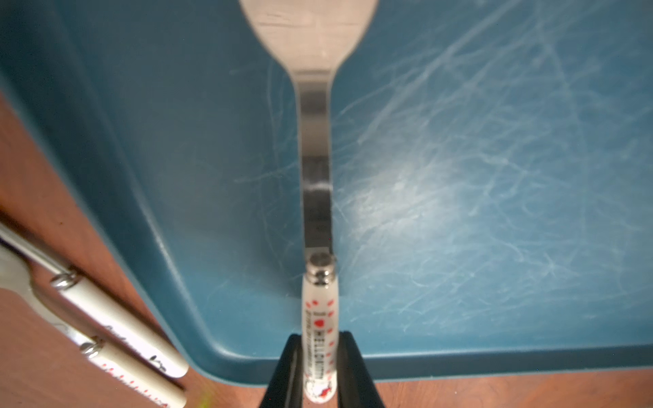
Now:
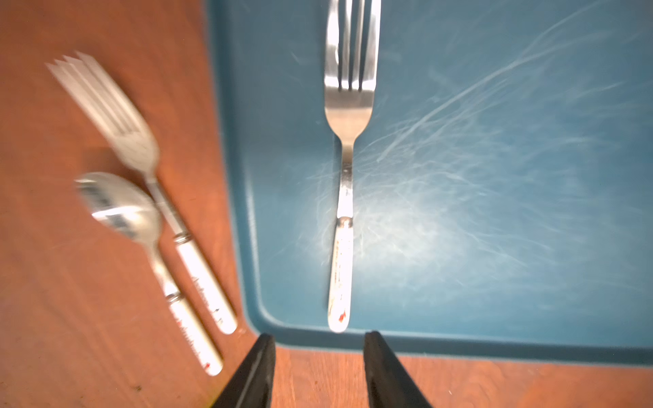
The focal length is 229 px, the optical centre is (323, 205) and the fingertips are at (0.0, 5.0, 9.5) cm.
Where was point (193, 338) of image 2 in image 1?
[137, 384]
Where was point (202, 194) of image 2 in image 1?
[72, 216]
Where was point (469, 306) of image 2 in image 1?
[491, 323]
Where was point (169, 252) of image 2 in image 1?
[56, 298]
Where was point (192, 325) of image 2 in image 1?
[128, 373]
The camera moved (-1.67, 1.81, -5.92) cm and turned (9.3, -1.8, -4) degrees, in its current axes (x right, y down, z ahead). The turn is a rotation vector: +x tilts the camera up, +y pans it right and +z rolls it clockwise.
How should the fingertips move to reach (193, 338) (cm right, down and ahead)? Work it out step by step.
Same point in image 1: (137, 384)
Lens distortion: small
Corrected for the turn = (137, 384) rotated by (-9.3, 1.8, 4) degrees = (107, 431)
Disparity in y = 431 - 338 = 93 px
Pixels from centre = 431 - 205 = 226 px
Depth = (focal length × move down - pixels from centre × move ahead) / disparity = (229 × 1.81 - 226 × (-5.92)) / 93 = (414.49 - (-1337.92)) / 93 = 1752.41 / 93 = 18.8 cm
Right of the camera ≈ -10.7 cm
Down from the camera ≈ 10.3 cm
From the fingertips = (right, down, depth) - fingertips = (-10.7, 10.3, 18.8) - (0.0, 5.0, 9.5) = (-10.7, 5.3, 9.3) cm
Between the fingers? no
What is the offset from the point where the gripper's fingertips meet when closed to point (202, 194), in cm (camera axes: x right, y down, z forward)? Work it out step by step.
Same point in image 1: (72, 216)
Lens distortion: small
Corrected for the turn = (72, 216) rotated by (-9.3, 1.8, 4) degrees = (82, 236)
Disparity in x = 82 - 202 = -120 px
Pixels from centre = 82 - 323 = -241 px
Depth = (focal length × move right - pixels from centre × move ahead) / disparity = (229 × (-1.67) - (-241) × (-5.92)) / (-120) = (-382.43 - 1426.72) / (-120) = -1809.15 / (-120) = 15.1 cm
Right of the camera = (x - centre x) × depth / focal length = (202 - 323) × 15.1 / 229 = -8.0 cm
Down from the camera = (y - centre y) × depth / focal length = (194 - 205) × 15.1 / 229 = -0.7 cm
From the fingertips = (right, down, depth) - fingertips = (-8.0, -0.7, 15.1) - (0.0, 5.0, 9.5) = (-8.0, -5.7, 5.6) cm
Between the fingers? no
